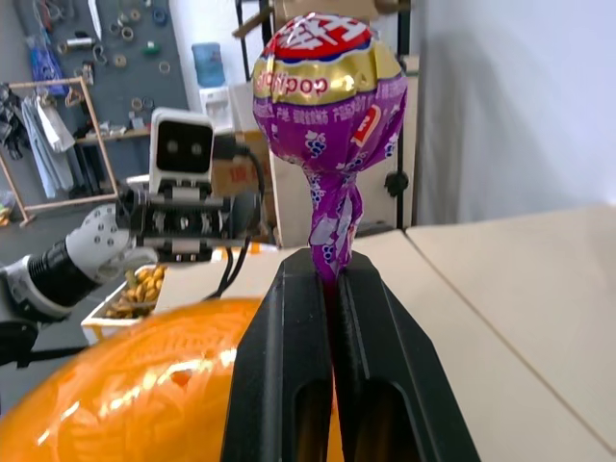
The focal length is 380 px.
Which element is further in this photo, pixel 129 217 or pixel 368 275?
pixel 129 217

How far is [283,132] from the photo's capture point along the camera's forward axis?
0.08 m

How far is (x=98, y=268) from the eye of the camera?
32.1 cm

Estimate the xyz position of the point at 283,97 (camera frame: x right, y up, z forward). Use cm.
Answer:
(-0.4, 2.6, 7.4)

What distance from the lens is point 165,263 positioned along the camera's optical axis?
0.27 meters

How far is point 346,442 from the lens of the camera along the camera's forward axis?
0.215ft

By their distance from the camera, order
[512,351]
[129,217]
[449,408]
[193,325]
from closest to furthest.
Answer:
[449,408]
[193,325]
[129,217]
[512,351]

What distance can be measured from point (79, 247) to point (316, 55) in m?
0.31

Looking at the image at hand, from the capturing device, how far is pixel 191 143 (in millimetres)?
266

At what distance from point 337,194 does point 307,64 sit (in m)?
0.03

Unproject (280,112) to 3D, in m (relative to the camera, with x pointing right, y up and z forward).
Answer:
(-0.004, 0.023, 0.075)

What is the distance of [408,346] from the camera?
6.3cm

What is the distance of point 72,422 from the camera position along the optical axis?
0.12 metres

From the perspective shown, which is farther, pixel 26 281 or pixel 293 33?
pixel 26 281

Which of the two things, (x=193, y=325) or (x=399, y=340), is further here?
(x=193, y=325)

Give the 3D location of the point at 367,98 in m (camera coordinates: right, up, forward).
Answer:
(0.012, 0.025, 0.072)

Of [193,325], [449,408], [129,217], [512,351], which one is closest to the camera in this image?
[449,408]

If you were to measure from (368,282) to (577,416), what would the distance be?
347 mm

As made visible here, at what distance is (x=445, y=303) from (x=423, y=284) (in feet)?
0.17

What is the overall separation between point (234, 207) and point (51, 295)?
0.610 ft

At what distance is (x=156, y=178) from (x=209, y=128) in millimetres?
51

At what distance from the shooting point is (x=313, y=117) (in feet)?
0.24

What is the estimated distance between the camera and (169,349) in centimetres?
13.4
